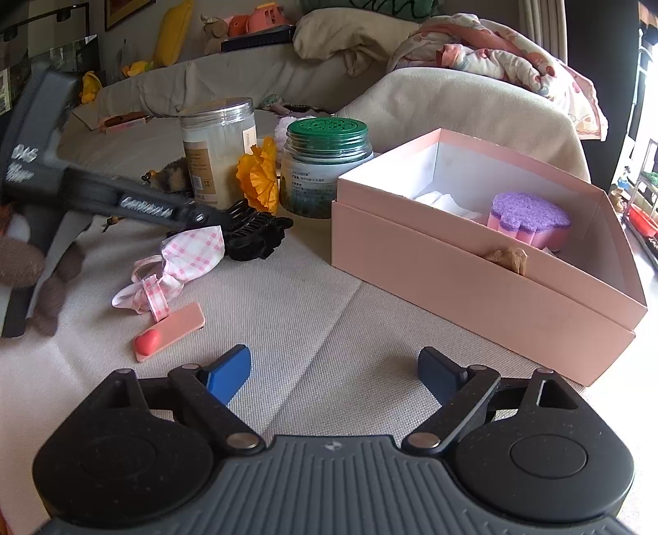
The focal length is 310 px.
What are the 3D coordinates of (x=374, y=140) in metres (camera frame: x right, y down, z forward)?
(0.052, -0.182, 0.369)

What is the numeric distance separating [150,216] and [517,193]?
0.990 ft

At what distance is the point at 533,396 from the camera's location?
70 mm

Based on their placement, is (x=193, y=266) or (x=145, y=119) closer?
(x=193, y=266)

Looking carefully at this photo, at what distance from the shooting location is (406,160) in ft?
0.79

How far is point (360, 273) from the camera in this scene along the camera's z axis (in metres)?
0.20

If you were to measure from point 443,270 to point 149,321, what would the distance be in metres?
0.18

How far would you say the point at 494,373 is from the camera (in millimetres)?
85

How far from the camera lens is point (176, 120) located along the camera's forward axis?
1002 mm

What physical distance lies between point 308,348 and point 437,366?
75 mm

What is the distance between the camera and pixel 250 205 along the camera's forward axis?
0.791 feet

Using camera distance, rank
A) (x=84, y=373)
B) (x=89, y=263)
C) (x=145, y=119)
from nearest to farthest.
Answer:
(x=84, y=373) → (x=89, y=263) → (x=145, y=119)

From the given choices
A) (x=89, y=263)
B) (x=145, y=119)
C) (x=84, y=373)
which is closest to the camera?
(x=84, y=373)

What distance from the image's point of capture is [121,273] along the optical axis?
208mm

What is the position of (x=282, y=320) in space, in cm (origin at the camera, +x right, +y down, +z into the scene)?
(-3.0, 2.4, 17.9)

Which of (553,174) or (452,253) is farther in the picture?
(553,174)

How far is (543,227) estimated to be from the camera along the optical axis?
0.20 metres

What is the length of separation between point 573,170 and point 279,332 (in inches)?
14.07

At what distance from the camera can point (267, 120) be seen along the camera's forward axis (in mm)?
803

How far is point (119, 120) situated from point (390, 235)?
1.61m

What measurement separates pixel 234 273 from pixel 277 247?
0.04 m

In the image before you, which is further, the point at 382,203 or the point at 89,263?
the point at 89,263

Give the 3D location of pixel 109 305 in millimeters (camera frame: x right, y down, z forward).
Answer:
(-166, 19, 181)
